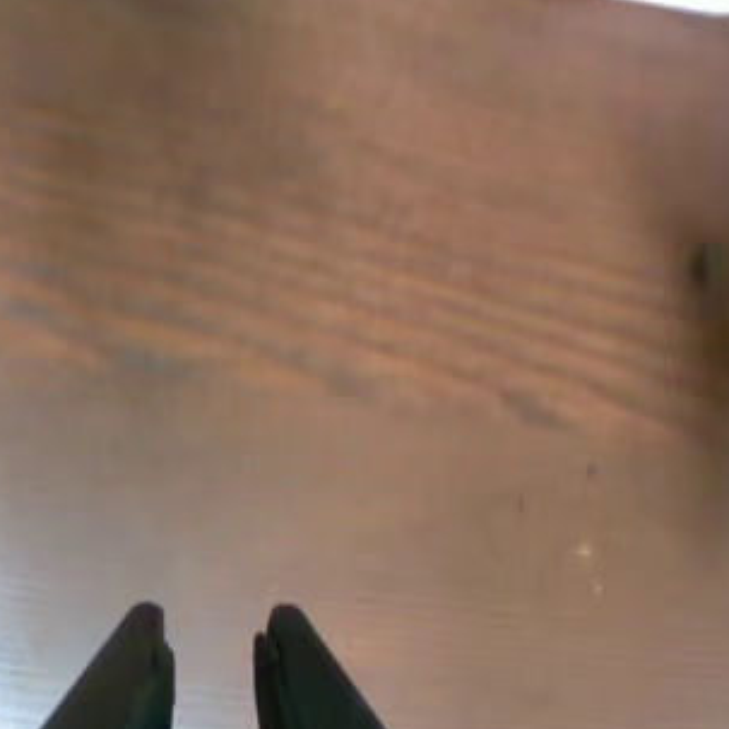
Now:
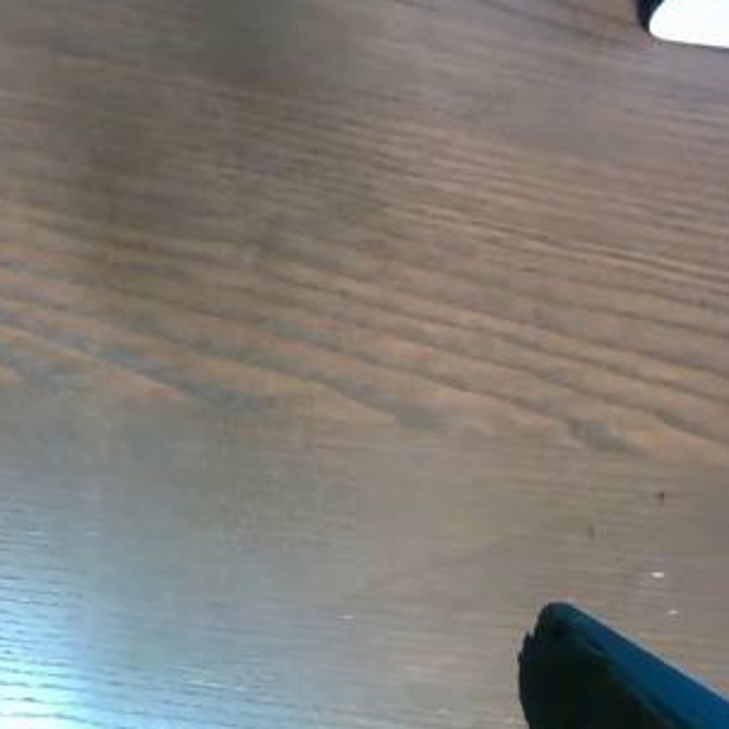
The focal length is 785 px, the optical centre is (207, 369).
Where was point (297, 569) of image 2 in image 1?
[217, 546]
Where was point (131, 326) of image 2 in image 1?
[39, 280]
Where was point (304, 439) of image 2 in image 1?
[227, 407]
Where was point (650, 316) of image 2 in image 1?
[588, 285]
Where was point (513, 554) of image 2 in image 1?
[442, 530]
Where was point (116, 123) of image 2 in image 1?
[26, 53]
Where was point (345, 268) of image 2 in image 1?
[275, 224]
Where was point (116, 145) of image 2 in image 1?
[25, 77]
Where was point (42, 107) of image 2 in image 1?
out of view
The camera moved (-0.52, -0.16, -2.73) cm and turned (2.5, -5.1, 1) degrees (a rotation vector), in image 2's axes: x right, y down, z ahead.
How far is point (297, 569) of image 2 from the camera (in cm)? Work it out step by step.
In image 1: (217, 546)
Lens distortion: small
With the camera's turn undone = (217, 546) rotated by (-2.5, 5.1, -1) degrees = (291, 583)
Parallax in y = 583 - 569 = 14 px
Pixels from centre = 583 - 369 = 214 px
Depth = (focal length * move down - pixels from centre * move ahead) / parallax = (785 * (-0.16) - 214 * (-2.73)) / 14 = (-125.6 - (-584.22)) / 14 = 458.62 / 14 = 32.8 cm
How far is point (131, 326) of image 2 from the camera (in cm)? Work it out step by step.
In image 1: (39, 280)
Lens distortion: small
With the camera's turn undone = (39, 280) rotated by (-2.5, 5.1, -1) degrees = (110, 318)
Parallax in x = 110 - 131 = -21 px
Pixels from centre = 110 - 207 = -97 px
Depth = (focal length * move right - pixels from centre * move ahead) / parallax = (785 * (-0.52) - (-97) * (-2.73)) / (-21) = (-408.2 - 264.81) / (-21) = -673.01 / (-21) = 32.0 cm
